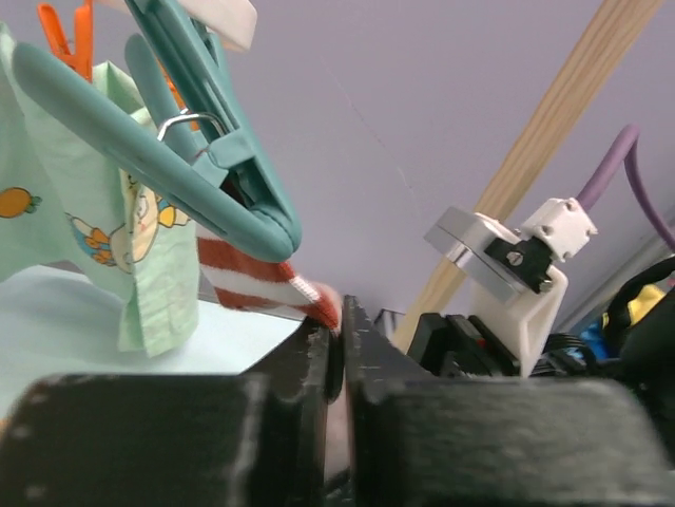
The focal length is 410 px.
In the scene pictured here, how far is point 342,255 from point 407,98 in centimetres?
22.9

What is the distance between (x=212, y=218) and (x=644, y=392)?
22.0cm

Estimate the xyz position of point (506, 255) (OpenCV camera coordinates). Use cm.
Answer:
(7.3, 0.2, 18.1)

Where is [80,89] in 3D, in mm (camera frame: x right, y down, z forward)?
(-46, -28, 73)

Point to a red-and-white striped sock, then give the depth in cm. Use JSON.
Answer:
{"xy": [253, 283], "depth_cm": 12.2}

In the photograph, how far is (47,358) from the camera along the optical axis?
17.61 inches

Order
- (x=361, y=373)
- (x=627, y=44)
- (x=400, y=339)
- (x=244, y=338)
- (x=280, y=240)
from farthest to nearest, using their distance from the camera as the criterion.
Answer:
(x=244, y=338) > (x=400, y=339) > (x=627, y=44) > (x=280, y=240) > (x=361, y=373)

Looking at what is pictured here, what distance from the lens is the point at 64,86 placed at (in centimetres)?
7.2

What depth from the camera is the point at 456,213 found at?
0.687 ft

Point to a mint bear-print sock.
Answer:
(84,211)

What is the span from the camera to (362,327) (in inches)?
4.35

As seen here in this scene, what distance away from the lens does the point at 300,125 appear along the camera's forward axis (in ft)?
1.496

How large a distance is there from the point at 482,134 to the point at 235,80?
0.912ft

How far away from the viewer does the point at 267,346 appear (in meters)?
0.551

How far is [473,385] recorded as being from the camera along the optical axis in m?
0.034

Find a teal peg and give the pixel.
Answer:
(200, 158)

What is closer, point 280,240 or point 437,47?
point 280,240

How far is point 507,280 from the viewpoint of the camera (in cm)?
18.6

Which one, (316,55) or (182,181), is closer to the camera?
(182,181)

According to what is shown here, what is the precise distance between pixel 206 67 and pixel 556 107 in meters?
0.217
